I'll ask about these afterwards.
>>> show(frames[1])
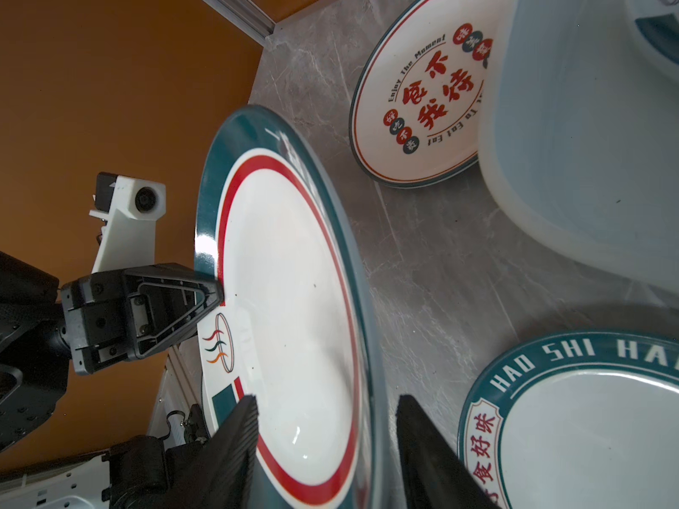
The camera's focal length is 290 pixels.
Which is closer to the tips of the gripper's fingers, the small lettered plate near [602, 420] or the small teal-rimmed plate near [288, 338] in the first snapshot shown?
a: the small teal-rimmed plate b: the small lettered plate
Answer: a
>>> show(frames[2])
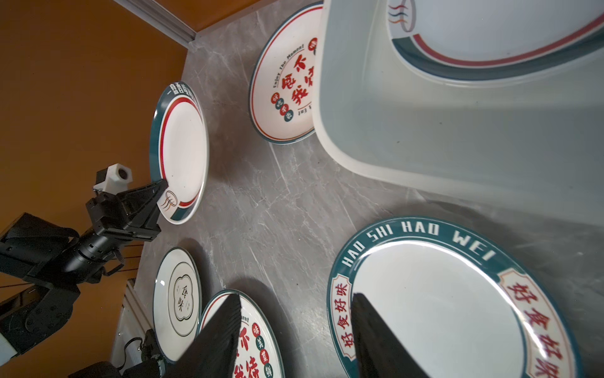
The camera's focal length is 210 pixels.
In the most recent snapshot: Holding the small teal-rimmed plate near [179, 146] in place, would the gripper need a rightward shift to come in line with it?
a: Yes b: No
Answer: b
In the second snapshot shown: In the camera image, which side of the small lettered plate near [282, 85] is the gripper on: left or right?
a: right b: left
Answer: a
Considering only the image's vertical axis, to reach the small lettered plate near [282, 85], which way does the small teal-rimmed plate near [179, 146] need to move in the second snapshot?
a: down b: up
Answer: b
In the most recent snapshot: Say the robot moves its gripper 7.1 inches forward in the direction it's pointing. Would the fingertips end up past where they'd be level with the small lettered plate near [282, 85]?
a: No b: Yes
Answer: a
